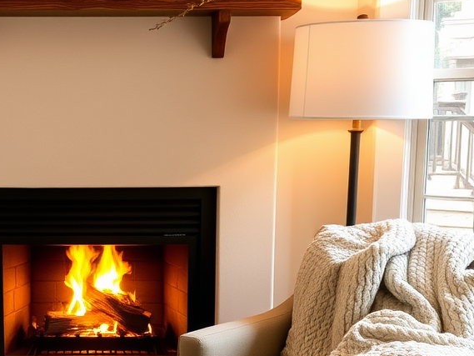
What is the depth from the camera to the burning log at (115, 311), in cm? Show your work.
Edges: (88, 291), (149, 329)
Real size across the line of sight ≈ 30.2 cm
Apparent size = √((149 − 88)² + (329 − 291)²) = 72 px
Focal length ≈ 910 px
Depth = focal length × real size ÷ apparent size = 910 × 30.2 ÷ 72 = 381.7 cm
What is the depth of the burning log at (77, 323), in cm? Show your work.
Edges: (44, 323), (110, 323)
Real size across the line of sight ≈ 27.6 cm
Apparent size = 110 − 44 = 66 px
Depth = focal length × real size ÷ apparent size = 910 × 27.6 ÷ 66 = 380.5 cm
